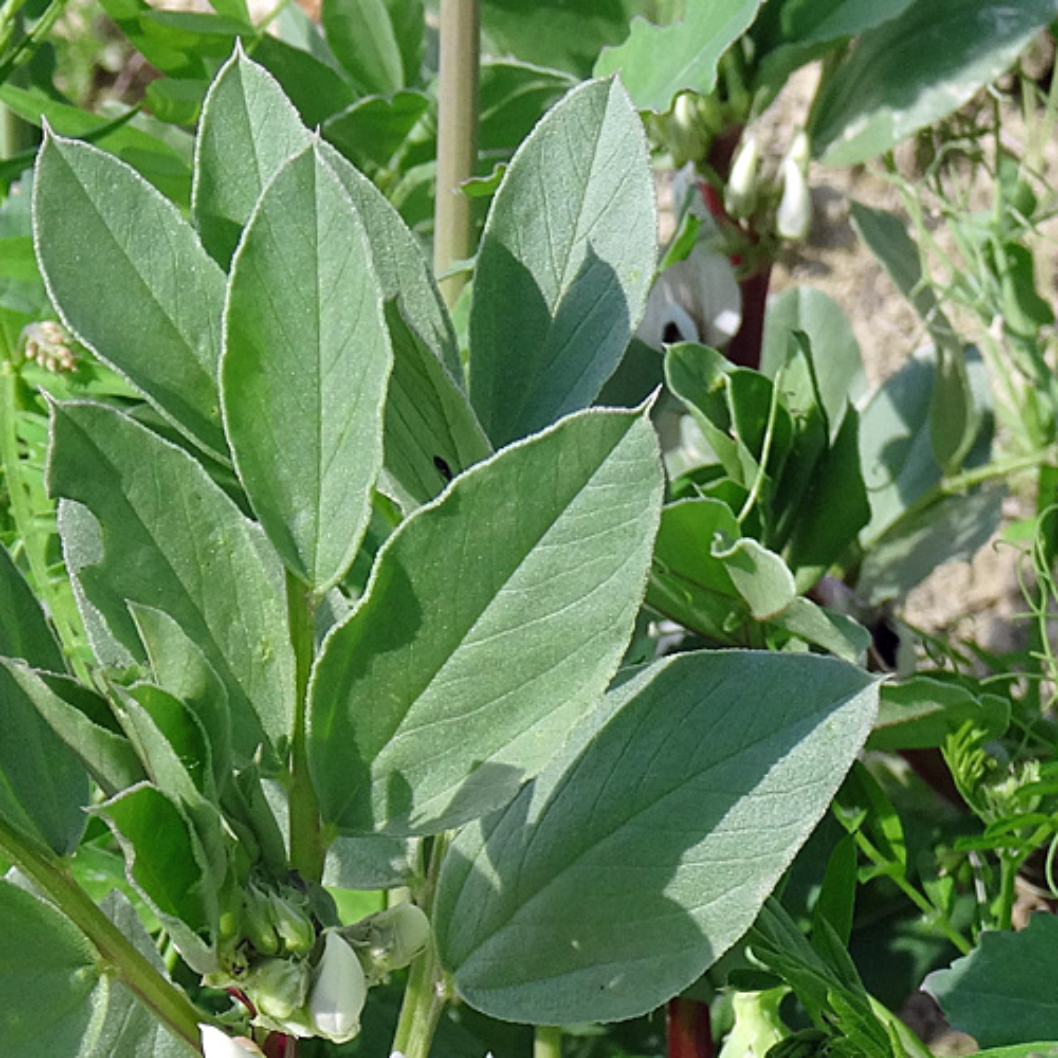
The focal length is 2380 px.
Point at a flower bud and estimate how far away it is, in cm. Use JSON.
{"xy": [337, 991], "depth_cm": 31.5}
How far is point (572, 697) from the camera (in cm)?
32.1
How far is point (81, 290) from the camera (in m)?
0.342
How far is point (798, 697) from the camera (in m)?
0.339
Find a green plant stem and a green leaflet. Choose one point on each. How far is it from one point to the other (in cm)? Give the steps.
Green plant stem: pixel (299, 750), depth ≈ 33.6 cm
Green leaflet: pixel (307, 371), depth ≈ 32.0 cm
Offset across the image ≈ 5.3 cm
Depth offset = 33.6 − 32.0 = 1.6 cm
Total distance = √(offset across the image² + depth offset²) = √(5.3² + 1.6²) = 5.5 cm
